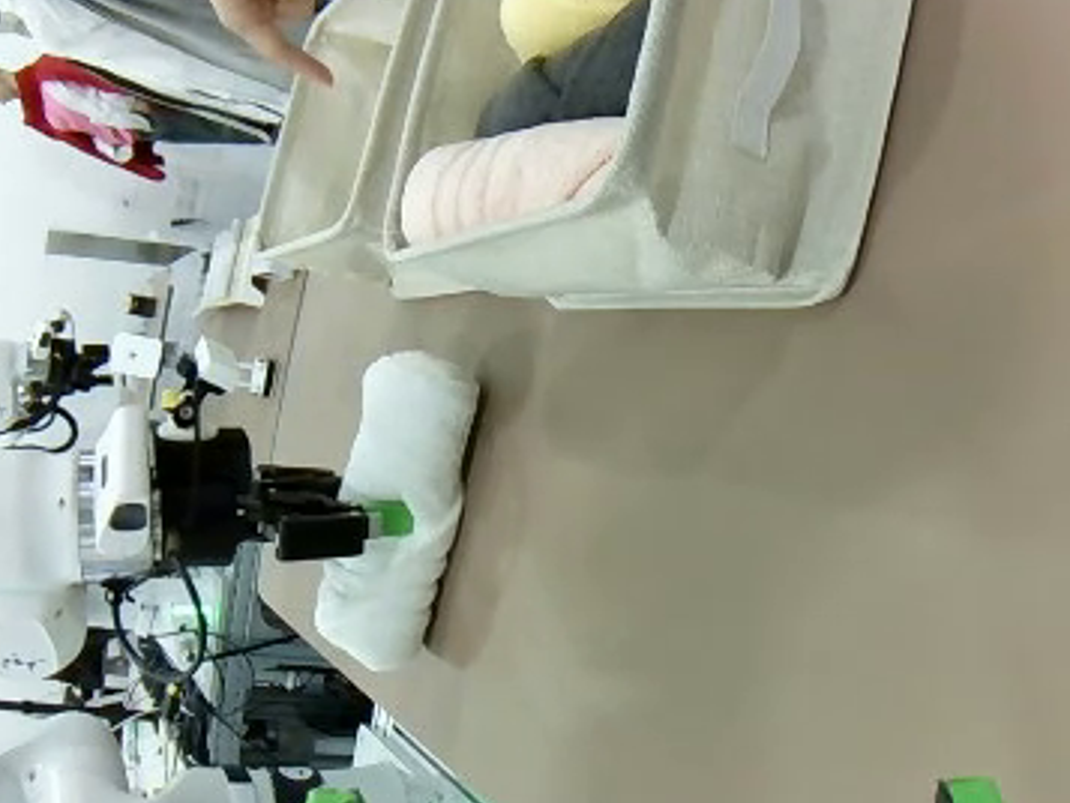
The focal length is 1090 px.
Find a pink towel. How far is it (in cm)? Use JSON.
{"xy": [502, 178], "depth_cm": 50.2}
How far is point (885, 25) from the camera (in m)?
0.431
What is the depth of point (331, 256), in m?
0.716
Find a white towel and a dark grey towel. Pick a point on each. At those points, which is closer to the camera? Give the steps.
White towel: at (421, 402), depth ≈ 69.8 cm
Dark grey towel: at (582, 82), depth ≈ 51.1 cm
Comparison: 51.1 < 69.8
Answer: dark grey towel
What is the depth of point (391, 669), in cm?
74.9
